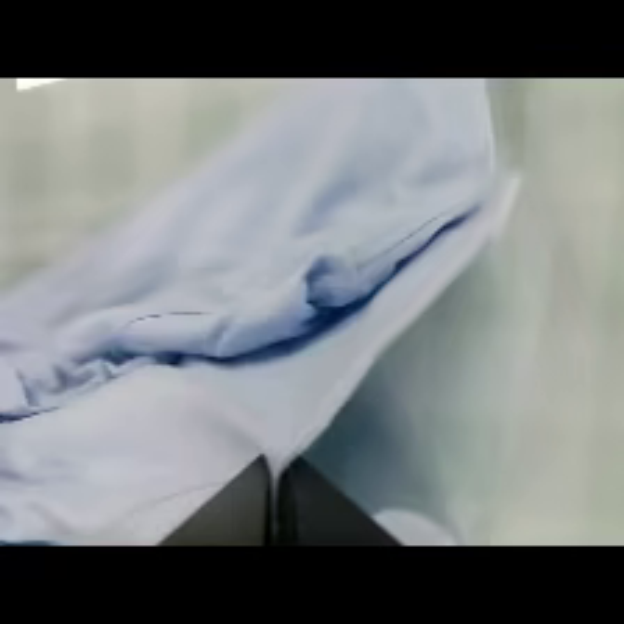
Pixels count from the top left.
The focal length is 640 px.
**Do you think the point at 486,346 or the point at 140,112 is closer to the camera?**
It looks like the point at 486,346 is nearer.

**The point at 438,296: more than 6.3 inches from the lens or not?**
Yes

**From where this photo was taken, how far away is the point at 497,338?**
The depth is 11.9 inches.

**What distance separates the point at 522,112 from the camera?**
11.5 inches.

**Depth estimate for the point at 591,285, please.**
Maybe 11.2 inches.

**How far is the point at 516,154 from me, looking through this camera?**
Looks like 11.6 inches.

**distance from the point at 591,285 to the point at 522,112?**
They're about 3.3 inches apart.

